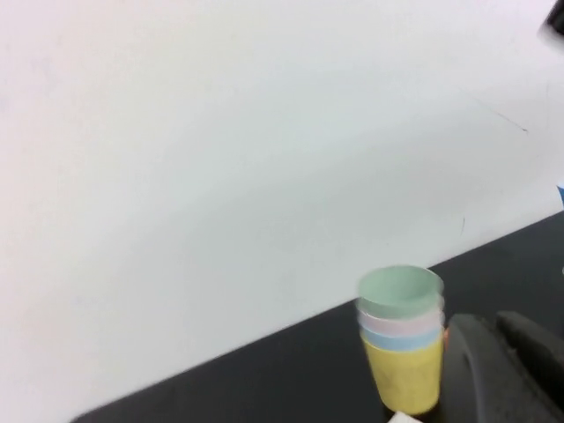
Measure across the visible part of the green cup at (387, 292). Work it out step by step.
Physical span ~ 7.7 cm
Endpoints: (359, 292), (441, 292)
Span in the image = 441 - 359 = 82 px
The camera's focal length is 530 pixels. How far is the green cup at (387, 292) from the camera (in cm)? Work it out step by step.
Depth = focal length * physical span / span in the image = 530 * 7.7 / 82 = 49.8 cm
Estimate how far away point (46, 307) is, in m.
0.60
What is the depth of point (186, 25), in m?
0.55
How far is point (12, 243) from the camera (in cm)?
56.8
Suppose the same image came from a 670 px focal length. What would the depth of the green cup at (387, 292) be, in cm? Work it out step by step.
Depth = focal length * physical span / span in the image = 670 * 7.7 / 82 = 62.9 cm
